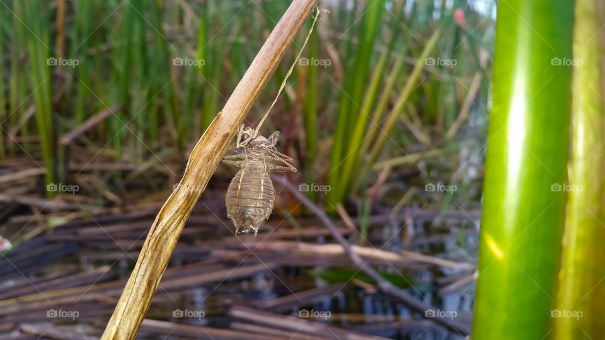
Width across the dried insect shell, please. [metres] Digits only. 0.012
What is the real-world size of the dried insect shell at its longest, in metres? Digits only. 0.019
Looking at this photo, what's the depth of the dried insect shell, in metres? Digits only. 0.162
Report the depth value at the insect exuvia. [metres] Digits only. 0.165
